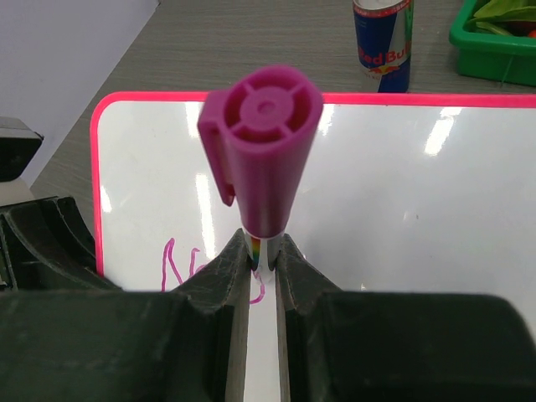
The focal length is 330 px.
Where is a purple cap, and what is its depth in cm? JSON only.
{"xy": [257, 125], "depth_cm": 4.9}
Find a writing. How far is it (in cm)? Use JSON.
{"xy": [168, 249], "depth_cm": 21.5}
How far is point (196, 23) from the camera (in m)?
0.599
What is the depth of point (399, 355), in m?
0.031
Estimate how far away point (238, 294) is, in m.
0.080
